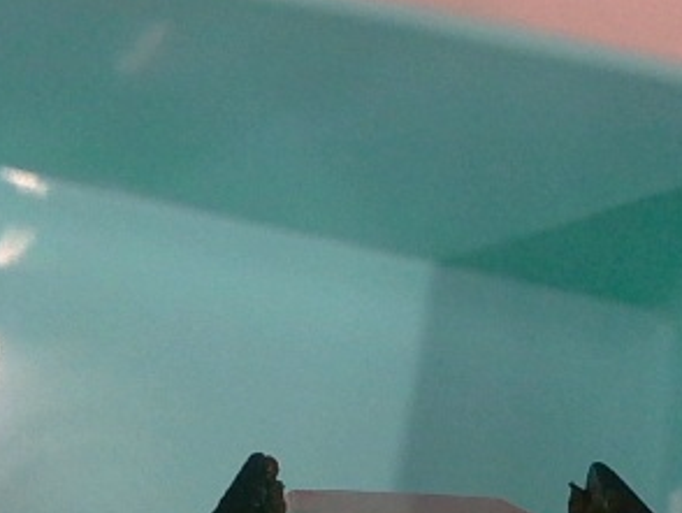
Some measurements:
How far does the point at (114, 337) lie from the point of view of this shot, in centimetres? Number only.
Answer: 26.7
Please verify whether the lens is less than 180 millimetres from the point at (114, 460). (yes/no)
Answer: no
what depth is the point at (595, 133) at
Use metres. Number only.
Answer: 0.210
